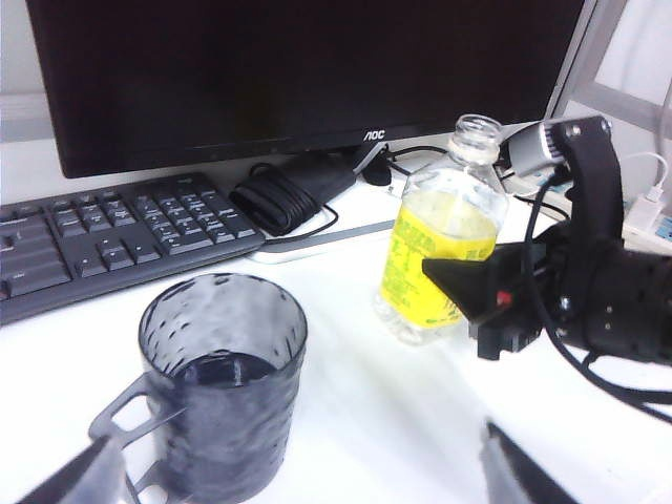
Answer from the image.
Query: If my eyes are on the bottle @ <452, 215> and I'm where the camera is, should I glance left or right to spot the cup @ <223, 336>?
Result: Left
Query: If the bottle @ <452, 215> and the cup @ <223, 336> were swept rightward together in the camera's view, which of the bottle @ <452, 215> or the cup @ <223, 336> would be at the back, liable to be bumped from behind?
Result: The cup
